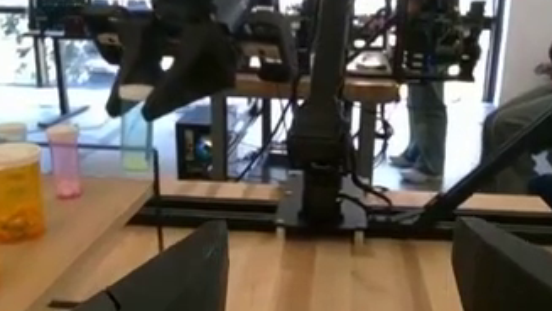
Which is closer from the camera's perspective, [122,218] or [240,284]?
[122,218]

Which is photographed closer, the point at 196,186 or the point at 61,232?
the point at 61,232

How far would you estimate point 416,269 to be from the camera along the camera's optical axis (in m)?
0.679

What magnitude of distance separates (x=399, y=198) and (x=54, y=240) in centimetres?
58.5

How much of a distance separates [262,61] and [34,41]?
4.474 metres

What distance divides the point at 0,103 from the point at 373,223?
4.273 metres

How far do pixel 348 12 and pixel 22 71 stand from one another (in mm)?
4353

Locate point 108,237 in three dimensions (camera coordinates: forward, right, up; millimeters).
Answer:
(441, -134, -66)

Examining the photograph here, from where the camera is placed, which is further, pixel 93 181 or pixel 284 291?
pixel 284 291

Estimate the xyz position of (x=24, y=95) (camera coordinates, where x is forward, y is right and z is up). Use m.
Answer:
(4.546, -2.081, 0.496)

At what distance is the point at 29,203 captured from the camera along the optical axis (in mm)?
415

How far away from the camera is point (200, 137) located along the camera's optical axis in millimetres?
2811

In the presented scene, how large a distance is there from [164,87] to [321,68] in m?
0.381

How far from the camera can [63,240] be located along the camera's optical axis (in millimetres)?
414

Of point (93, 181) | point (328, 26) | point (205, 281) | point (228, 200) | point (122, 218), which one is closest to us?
point (205, 281)

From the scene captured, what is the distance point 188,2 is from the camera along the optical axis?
42.4cm

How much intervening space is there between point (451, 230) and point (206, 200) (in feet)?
1.193

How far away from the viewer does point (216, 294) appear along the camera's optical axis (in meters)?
0.095

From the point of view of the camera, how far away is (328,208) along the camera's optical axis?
0.770m

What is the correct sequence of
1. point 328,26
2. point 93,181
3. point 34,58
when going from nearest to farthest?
point 93,181, point 328,26, point 34,58

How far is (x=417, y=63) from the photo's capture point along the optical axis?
227.9cm

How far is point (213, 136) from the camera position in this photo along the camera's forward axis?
223.1 cm

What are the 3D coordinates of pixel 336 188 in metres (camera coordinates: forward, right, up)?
(0.774, 0.086, -0.047)
